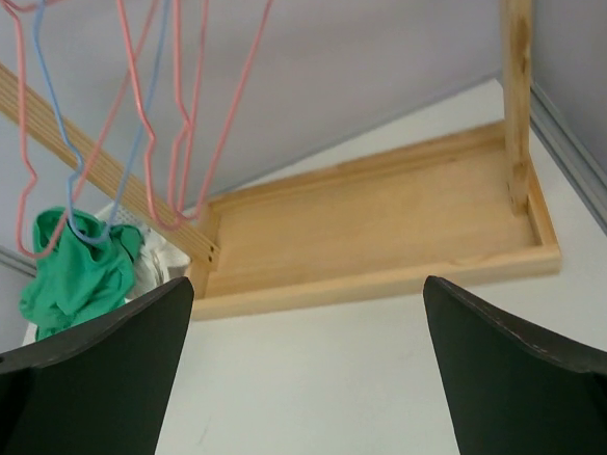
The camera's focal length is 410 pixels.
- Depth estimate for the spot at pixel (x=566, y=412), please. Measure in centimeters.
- Around 6.7 centimeters
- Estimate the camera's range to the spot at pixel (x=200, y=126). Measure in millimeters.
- Around 775 millimeters
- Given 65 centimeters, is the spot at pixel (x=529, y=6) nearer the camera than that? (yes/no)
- Yes
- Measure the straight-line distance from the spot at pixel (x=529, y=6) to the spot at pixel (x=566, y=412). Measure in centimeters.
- Around 36.6 centimeters
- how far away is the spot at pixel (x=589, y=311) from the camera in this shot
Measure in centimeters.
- Around 45.8 centimeters
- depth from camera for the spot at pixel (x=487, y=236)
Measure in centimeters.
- Around 56.0 centimeters
